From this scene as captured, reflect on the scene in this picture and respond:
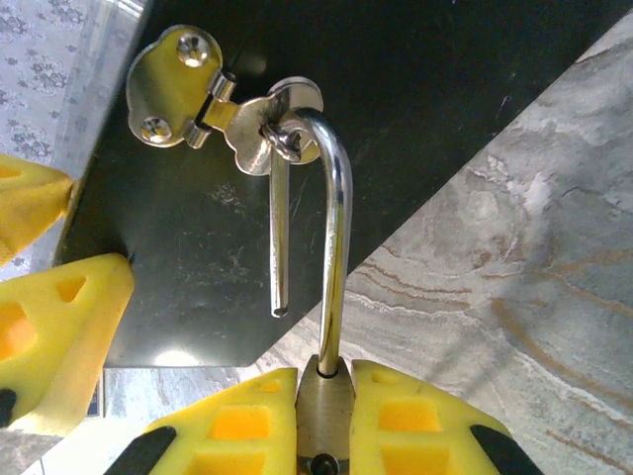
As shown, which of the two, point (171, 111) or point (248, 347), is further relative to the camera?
point (248, 347)

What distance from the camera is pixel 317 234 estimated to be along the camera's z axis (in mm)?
109

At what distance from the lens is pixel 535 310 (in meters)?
0.087

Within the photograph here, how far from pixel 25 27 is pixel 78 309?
0.725 metres

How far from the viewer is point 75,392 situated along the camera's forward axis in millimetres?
73

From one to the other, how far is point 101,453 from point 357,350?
0.312 m

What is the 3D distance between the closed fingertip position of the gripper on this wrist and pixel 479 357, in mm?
39

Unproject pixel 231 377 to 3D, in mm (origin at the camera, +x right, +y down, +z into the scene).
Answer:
(-41, 66, 183)

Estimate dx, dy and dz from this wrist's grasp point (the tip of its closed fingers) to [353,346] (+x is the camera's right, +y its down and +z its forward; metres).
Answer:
(0.011, 0.000, 0.034)

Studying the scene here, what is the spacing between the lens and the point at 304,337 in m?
0.147

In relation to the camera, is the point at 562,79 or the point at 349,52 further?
the point at 562,79

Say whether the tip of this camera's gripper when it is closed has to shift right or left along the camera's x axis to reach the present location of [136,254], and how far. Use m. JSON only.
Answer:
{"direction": "left", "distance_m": 0.045}

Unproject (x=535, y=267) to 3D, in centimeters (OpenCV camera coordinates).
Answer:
(5.0, 0.7, 8.8)

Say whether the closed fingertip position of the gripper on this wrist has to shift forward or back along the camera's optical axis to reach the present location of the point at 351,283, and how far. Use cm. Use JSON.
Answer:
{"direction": "forward", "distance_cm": 4.0}

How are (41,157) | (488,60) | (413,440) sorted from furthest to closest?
(41,157) → (488,60) → (413,440)

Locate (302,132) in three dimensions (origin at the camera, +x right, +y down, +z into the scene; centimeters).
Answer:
(-0.3, -1.9, 6.9)

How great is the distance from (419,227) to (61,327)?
0.303 feet

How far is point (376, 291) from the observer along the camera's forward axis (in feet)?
0.408

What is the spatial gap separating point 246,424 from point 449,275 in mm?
64

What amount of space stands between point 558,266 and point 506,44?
0.161 ft

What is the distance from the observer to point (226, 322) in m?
0.134

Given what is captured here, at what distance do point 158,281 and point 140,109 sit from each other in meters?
0.056

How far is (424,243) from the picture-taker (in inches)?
4.46

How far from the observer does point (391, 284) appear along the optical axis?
120 mm

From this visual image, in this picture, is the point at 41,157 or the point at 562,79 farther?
the point at 41,157

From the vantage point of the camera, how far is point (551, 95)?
0.093 metres

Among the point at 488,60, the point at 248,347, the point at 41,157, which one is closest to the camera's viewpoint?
the point at 488,60
